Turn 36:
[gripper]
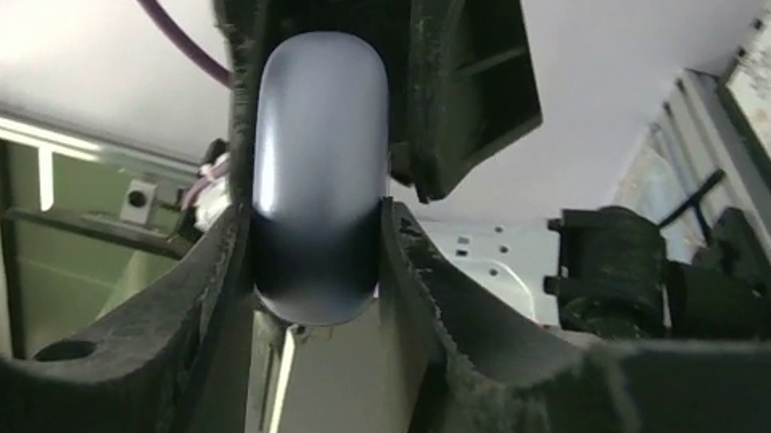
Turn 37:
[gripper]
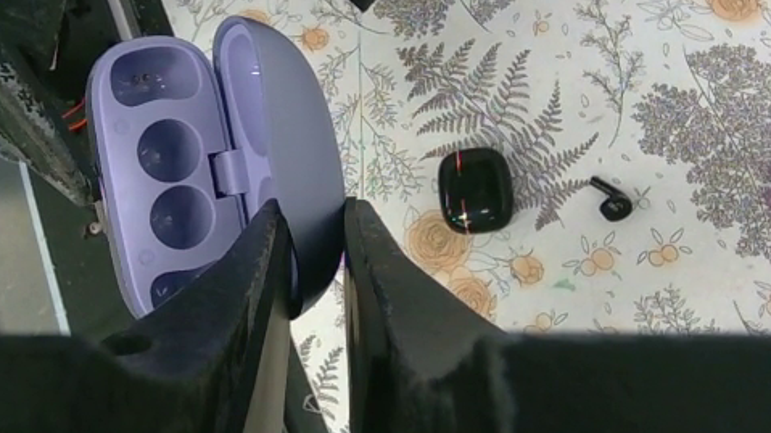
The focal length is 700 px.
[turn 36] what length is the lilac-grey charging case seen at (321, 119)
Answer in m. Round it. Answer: 0.06 m
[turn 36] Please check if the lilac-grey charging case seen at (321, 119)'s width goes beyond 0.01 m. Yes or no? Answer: yes
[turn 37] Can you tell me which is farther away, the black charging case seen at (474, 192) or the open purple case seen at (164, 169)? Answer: the black charging case
